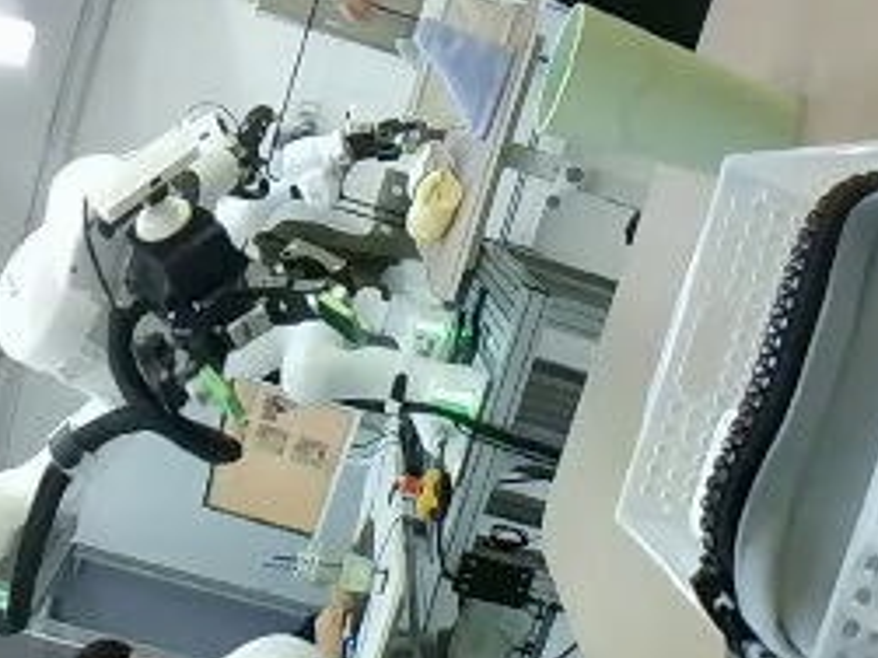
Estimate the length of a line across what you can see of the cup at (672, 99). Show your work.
Actual span ≈ 7.5 cm
Endpoints: (646, 161), (693, 52)
Span in pixels = √((693 − 646)² + (161 − 52)²) = 119 px
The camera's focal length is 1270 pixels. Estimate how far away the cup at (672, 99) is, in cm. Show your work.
Distance from the camera = focal length × actual span ÷ span in pixels = 1270 × 7.5 ÷ 119 = 80.0 cm
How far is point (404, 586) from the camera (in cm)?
227.5
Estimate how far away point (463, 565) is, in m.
2.385
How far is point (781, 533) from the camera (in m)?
0.464
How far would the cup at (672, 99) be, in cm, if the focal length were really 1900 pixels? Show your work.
Distance from the camera = focal length × actual span ÷ span in pixels = 1900 × 7.5 ÷ 119 = 119.7 cm
